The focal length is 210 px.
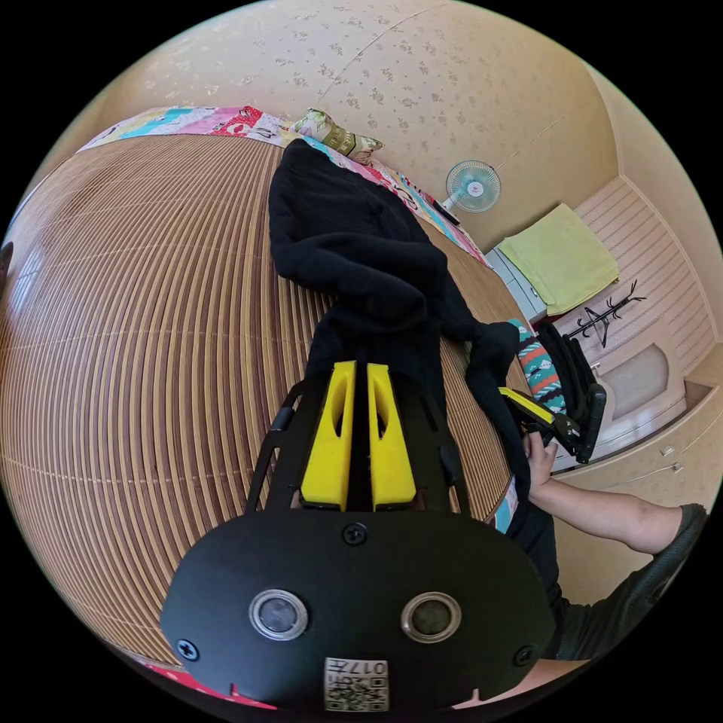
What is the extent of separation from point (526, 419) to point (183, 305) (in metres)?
0.50

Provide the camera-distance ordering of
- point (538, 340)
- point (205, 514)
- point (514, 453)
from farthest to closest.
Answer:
point (538, 340), point (514, 453), point (205, 514)

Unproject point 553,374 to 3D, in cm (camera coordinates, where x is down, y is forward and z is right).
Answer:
(1.8, 53.7, 63.5)

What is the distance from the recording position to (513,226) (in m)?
1.64

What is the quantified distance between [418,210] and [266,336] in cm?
104.2

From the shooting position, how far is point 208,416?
11.9 centimetres

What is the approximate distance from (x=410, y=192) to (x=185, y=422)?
4.732 ft

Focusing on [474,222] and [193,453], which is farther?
[474,222]

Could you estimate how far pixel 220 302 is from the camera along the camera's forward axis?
6.14 inches

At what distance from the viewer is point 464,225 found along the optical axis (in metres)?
1.64

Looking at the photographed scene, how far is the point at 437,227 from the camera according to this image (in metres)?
0.85

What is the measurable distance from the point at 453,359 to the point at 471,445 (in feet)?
0.47

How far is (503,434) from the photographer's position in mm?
310

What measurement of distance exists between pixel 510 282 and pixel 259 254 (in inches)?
96.69

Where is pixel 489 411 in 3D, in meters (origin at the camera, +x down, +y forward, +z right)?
(0.071, 0.317, 0.213)

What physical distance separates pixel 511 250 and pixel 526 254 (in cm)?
17.5

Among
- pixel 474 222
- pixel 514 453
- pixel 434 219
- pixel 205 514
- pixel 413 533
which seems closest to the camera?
pixel 413 533

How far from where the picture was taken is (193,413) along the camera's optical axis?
0.11m

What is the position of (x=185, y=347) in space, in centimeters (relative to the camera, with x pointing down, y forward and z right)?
(-1.6, 12.6, -13.2)

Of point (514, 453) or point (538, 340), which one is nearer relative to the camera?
point (514, 453)

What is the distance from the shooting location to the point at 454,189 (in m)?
1.10

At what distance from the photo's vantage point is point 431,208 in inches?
43.40

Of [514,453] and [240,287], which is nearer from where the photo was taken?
[240,287]
